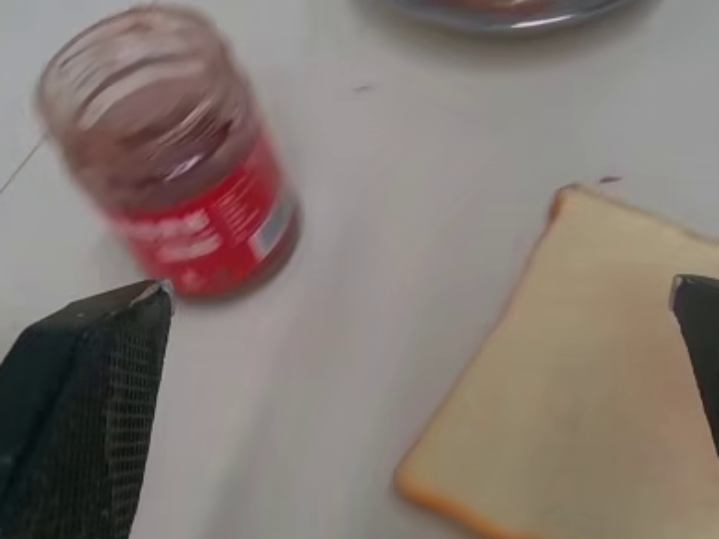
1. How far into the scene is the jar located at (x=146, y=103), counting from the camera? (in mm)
Its depth is about 194 millimetres.
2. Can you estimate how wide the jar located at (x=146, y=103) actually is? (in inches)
2.0 inches wide.
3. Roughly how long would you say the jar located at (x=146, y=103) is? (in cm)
It comes to about 8.8 centimetres.
